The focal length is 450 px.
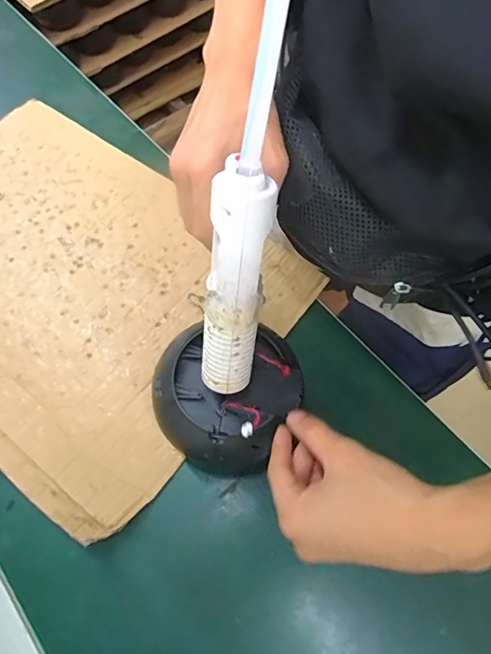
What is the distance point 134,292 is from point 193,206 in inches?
8.51

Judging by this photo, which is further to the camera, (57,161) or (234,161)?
(57,161)

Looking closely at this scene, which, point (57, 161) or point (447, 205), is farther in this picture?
point (57, 161)

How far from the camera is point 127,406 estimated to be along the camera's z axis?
453 mm

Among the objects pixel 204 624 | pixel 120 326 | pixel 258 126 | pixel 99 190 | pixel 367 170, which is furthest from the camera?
pixel 99 190

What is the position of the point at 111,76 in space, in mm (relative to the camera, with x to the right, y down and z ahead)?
(-413, -774, 1404)

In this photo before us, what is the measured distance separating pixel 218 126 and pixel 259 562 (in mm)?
353

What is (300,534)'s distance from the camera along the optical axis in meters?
0.28

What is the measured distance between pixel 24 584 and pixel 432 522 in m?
0.35

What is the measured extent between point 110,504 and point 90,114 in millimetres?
529

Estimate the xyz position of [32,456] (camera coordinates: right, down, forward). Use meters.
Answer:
(-0.201, 0.123, 0.429)

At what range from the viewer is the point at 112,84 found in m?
1.43

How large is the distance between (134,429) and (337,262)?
249mm

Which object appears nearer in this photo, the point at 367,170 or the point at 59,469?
the point at 367,170

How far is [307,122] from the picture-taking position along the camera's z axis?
0.33 m

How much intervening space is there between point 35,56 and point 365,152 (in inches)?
25.83

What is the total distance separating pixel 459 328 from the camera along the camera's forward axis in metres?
0.41

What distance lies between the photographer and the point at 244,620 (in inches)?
14.93

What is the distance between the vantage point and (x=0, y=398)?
44.9 cm

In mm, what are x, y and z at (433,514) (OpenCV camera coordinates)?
(101, 100, 243)

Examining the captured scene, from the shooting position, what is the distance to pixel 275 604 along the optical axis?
383 mm

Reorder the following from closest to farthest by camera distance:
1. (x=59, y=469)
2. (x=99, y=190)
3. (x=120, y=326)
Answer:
(x=59, y=469) → (x=120, y=326) → (x=99, y=190)

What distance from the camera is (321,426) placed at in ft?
1.05
